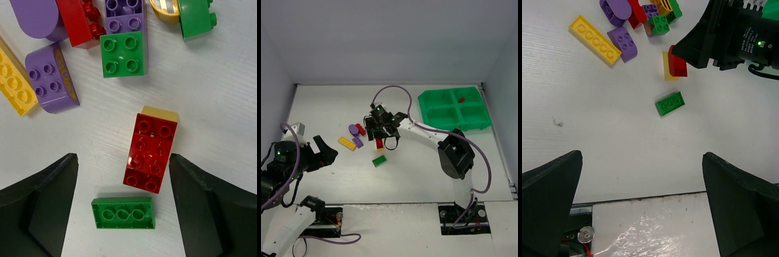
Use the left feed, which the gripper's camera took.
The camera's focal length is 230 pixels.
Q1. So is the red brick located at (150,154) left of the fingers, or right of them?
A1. right

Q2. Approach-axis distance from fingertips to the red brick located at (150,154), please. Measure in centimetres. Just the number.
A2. 2.1

